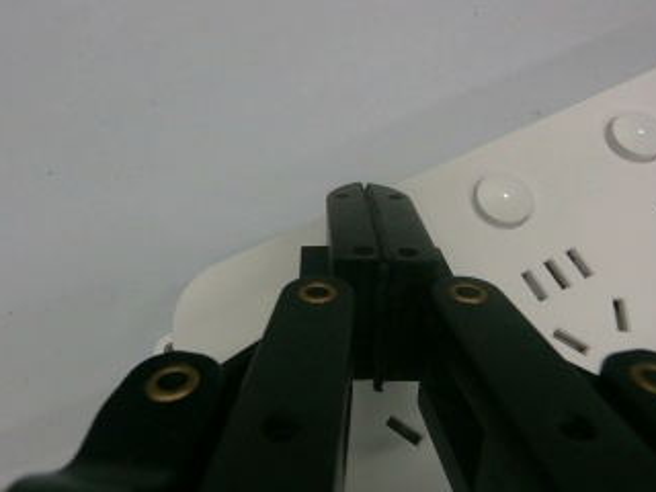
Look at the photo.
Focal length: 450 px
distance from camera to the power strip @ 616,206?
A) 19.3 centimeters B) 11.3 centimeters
B)
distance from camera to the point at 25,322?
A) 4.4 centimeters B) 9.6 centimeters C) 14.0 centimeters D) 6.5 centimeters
C)
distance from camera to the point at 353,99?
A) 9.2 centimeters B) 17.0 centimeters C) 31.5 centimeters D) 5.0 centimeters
B)
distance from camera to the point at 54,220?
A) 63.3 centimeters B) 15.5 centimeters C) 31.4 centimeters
B)
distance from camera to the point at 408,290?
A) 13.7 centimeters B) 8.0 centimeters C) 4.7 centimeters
B)
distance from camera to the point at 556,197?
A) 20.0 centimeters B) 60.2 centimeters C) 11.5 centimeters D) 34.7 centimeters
C)
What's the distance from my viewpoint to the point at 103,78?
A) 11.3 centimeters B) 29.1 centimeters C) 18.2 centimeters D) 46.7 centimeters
C)
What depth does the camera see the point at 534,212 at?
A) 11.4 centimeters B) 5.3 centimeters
A)
